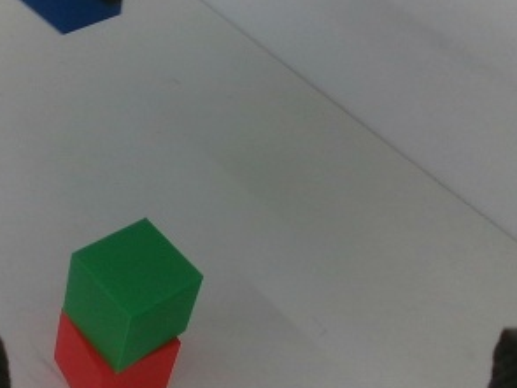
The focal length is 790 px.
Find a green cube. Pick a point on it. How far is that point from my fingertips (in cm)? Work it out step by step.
Where the fingertips would meet: at (256, 378), depth ≈ 11.9 cm
Green cube: at (132, 276), depth ≈ 40.6 cm
Forward = object depth - fingertip depth = 40.6 - 11.9 = 28.7 cm
Right of the fingertips ≈ -4.8 cm
Down from the fingertips ≈ 2.4 cm
Total distance = √(forward² + right² + down²) = √(28.7² + (-4.8)² + 2.4²) = 29.2 cm
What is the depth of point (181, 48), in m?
0.74
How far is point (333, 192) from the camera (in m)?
0.64
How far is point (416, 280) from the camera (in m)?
0.60
